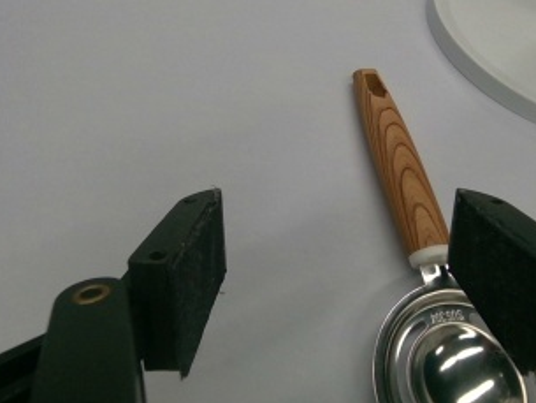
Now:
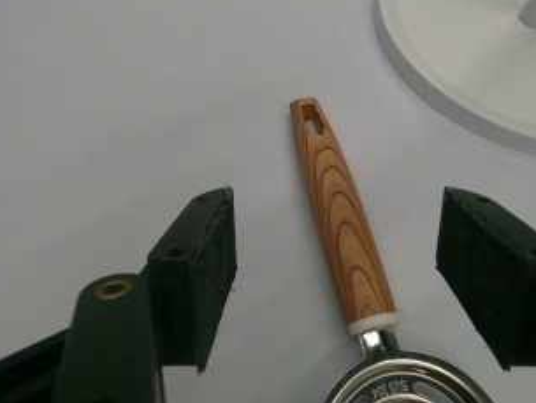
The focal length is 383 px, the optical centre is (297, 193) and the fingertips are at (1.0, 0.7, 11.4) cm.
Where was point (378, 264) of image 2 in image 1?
[436, 203]
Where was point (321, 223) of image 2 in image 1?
[384, 169]
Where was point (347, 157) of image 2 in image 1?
[404, 120]
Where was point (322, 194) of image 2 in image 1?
[385, 144]
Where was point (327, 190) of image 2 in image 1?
[390, 142]
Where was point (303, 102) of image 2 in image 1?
[365, 72]
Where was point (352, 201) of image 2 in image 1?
[413, 152]
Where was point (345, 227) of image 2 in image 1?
[407, 172]
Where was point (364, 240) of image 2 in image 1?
[425, 183]
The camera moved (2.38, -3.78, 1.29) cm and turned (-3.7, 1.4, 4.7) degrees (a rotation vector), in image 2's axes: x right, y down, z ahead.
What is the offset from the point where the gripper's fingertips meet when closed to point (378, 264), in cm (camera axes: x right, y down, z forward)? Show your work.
In image 1: (436, 203)
Lens distortion: small
Corrected for the turn = (436, 203) rotated by (3.7, -1.4, -4.7) degrees = (425, 167)
Shift in y = 167 - 264 = -97 px
Pixels from centre = 167 - 193 = -26 px
Depth = (focal length * move down - pixels from centre * move ahead) / shift = (383 * (-3.78) - (-26) * 1.29) / (-97) = (-1447.74 - (-33.54)) / (-97) = -1414.2 / (-97) = 14.6 cm
Right of the camera = (x - centre x) * depth / focal length = (378 - 297) * 14.6 / 383 = 3.1 cm
Down from the camera = (y - centre y) * depth / focal length = (264 - 193) * 14.6 / 383 = 2.7 cm
From the fingertips = (right, down, depth) - fingertips = (3.1, 2.7, 14.6) - (1.0, 0.7, 11.4) = (2.1, 2.0, 3.2) cm
Would the fingertips close on that exact spot? no
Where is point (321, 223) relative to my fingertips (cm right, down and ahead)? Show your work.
In image 1: (384, 169)
Lens distortion: small
Corrected for the turn = (384, 169) rotated by (3.7, -1.4, -4.7) degrees = (371, 138)
Shift in y = 138 - 223 = -85 px
Pixels from centre = 138 - 193 = -55 px
Depth = (focal length * move down - pixels from centre * move ahead) / shift = (383 * (-3.78) - (-55) * 1.29) / (-85) = (-1447.74 - (-70.95)) / (-85) = -1376.79 / (-85) = 16.2 cm
Right of the camera = (x - centre x) * depth / focal length = (321 - 297) * 16.2 / 383 = 1.0 cm
Down from the camera = (y - centre y) * depth / focal length = (223 - 193) * 16.2 / 383 = 1.3 cm
From the fingertips = (right, down, depth) - fingertips = (1.0, 1.3, 16.2) - (1.0, 0.7, 11.4) = (0.0, 0.6, 4.8) cm
Would the fingertips close on that exact spot? no
